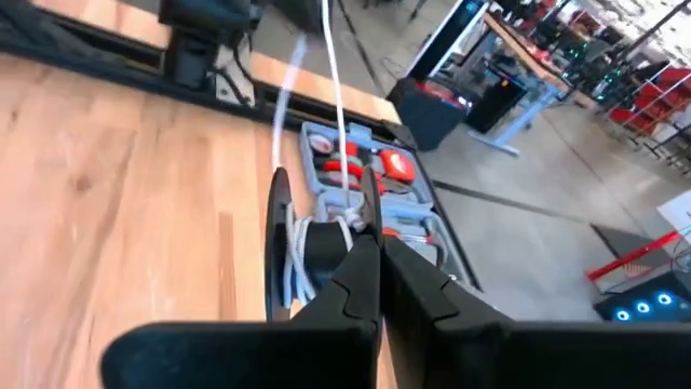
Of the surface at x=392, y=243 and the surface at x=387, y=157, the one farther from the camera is the surface at x=387, y=157.
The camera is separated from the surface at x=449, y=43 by 89 inches.
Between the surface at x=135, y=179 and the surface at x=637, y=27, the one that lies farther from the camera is the surface at x=637, y=27.
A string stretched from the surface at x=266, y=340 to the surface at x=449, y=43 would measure 99 inches.
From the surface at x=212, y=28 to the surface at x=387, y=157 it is 12 inches.
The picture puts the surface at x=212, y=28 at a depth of 15 inches.
